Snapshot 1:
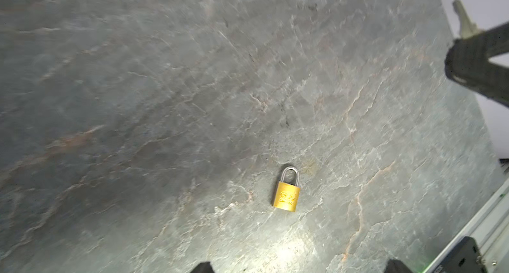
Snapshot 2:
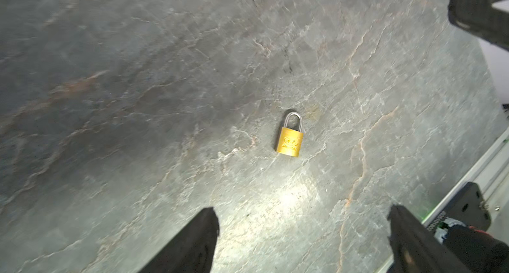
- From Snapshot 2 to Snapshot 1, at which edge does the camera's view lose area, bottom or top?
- bottom
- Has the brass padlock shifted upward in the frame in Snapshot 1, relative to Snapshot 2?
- no
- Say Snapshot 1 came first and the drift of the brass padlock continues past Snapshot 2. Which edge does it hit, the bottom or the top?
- the top
